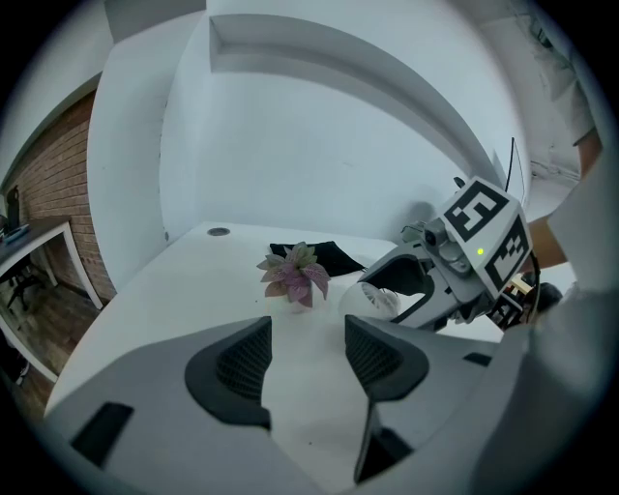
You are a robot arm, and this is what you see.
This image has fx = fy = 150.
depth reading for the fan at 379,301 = 16.2 cm
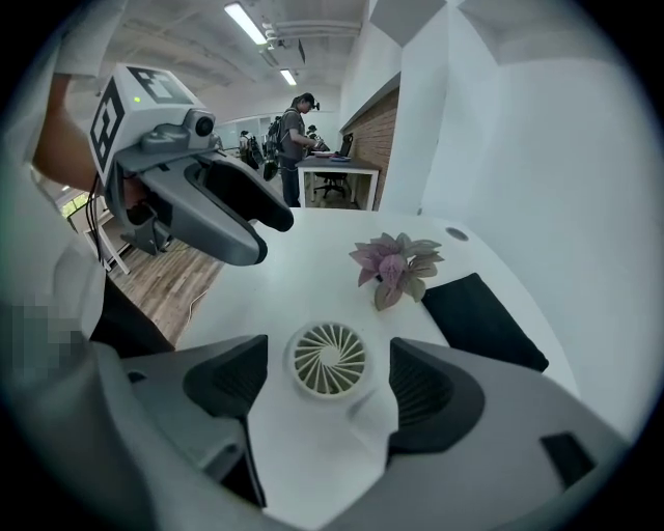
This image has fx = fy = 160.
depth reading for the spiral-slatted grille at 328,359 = 10.0 cm
